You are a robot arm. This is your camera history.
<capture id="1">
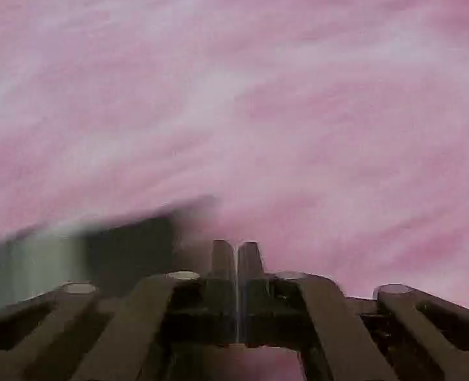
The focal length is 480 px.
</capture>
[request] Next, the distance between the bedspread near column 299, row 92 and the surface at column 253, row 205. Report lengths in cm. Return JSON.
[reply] {"value_cm": 6.7}
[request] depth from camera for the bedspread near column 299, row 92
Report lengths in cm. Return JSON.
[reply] {"value_cm": 23.3}
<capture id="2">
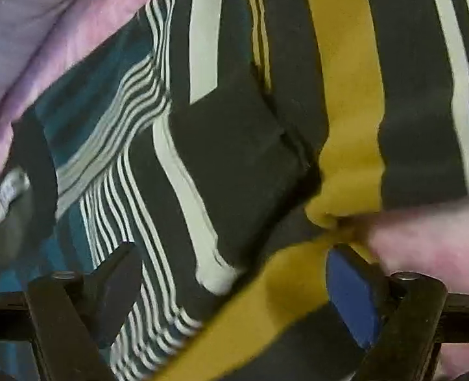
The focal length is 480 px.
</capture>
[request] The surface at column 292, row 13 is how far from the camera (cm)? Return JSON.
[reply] {"value_cm": 22.5}
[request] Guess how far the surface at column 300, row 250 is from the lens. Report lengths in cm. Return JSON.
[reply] {"value_cm": 19.9}
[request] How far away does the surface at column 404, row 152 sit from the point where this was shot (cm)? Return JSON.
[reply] {"value_cm": 18.1}
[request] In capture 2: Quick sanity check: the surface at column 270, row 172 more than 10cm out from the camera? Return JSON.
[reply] {"value": true}
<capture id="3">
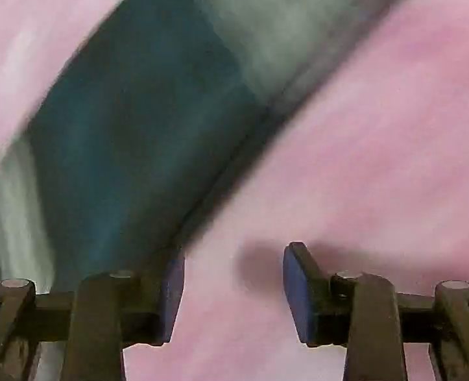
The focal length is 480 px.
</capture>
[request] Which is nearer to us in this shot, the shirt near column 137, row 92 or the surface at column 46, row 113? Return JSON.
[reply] {"value": "shirt near column 137, row 92"}
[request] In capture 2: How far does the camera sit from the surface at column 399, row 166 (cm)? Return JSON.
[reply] {"value_cm": 18.1}
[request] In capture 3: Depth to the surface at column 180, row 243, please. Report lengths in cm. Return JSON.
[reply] {"value_cm": 19.9}
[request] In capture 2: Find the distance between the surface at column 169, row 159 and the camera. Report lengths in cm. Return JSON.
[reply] {"value_cm": 26.1}
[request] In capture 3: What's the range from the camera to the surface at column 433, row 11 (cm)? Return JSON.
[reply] {"value_cm": 15.3}
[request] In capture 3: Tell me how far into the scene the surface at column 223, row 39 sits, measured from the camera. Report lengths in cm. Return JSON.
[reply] {"value_cm": 20.4}
